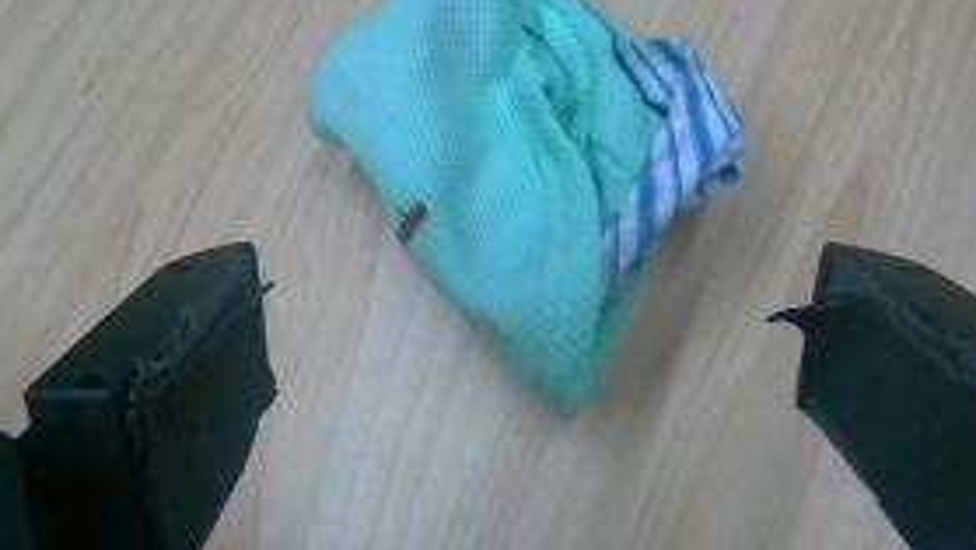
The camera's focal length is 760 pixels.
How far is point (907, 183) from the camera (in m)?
0.21
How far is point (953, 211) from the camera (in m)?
0.20
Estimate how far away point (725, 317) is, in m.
0.21
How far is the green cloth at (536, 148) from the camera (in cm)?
20.9
